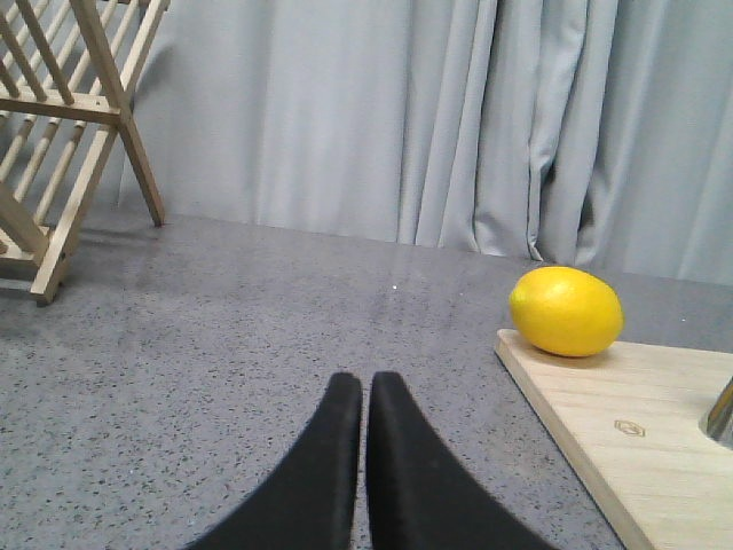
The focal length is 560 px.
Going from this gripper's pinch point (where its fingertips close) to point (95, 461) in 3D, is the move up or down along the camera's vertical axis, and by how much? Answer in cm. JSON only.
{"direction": "down", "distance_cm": 6.6}

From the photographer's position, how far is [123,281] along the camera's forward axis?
0.50 m

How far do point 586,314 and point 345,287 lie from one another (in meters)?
0.25

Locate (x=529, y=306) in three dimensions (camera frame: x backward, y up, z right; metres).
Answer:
(-0.397, -0.038, 0.114)

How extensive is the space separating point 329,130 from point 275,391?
1.531 feet

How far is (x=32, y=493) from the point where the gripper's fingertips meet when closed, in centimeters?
20.4

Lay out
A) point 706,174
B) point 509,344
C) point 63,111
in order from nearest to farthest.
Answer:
point 509,344
point 63,111
point 706,174

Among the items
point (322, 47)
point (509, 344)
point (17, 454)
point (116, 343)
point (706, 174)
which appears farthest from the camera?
point (706, 174)

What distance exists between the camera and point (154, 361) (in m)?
0.37

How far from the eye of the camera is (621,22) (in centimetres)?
72.6

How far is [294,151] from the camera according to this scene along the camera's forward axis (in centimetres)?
76.2

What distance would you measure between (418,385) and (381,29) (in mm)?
488

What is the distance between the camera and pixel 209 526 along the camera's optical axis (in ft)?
0.79

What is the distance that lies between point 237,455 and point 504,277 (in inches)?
18.28

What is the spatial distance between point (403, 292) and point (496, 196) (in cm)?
26.4

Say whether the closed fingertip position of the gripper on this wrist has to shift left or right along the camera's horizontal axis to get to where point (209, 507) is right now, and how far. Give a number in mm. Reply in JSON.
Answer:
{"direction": "left", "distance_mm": 69}

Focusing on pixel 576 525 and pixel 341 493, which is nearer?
pixel 341 493

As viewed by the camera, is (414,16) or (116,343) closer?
(116,343)

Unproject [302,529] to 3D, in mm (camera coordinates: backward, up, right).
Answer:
(-64, -31, -7)

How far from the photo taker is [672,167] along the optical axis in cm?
77.9

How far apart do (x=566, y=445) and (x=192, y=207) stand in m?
0.58

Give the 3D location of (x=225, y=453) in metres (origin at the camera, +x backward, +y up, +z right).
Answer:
(-0.288, -0.102, -0.072)

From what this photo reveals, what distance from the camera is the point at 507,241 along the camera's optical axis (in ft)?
2.59

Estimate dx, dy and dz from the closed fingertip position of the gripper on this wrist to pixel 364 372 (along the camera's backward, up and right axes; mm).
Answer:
(-276, -51, -1)

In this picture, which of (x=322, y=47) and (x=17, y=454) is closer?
(x=17, y=454)

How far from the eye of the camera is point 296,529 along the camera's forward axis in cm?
6.4

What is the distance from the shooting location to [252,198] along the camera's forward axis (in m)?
0.77
